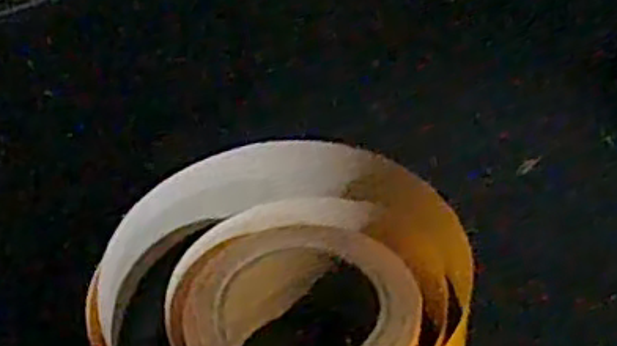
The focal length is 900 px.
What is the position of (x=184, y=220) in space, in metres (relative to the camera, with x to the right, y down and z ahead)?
(-0.070, 0.028, 0.511)

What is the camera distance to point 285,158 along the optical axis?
53.0 cm

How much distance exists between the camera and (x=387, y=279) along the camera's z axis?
44.0 cm

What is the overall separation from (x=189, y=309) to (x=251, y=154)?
123 millimetres

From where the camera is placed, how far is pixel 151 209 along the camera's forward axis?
0.497 metres

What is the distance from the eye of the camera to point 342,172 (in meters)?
0.529

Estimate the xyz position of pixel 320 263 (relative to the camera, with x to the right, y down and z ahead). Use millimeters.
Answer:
(6, 47, 460)

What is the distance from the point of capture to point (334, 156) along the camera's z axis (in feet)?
1.736

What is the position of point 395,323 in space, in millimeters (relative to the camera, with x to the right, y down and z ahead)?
(41, 72, 428)

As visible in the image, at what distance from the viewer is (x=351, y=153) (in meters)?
0.527

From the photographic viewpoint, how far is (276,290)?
46.3 cm

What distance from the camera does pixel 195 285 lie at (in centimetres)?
44.3

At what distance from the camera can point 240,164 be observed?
1.724 feet
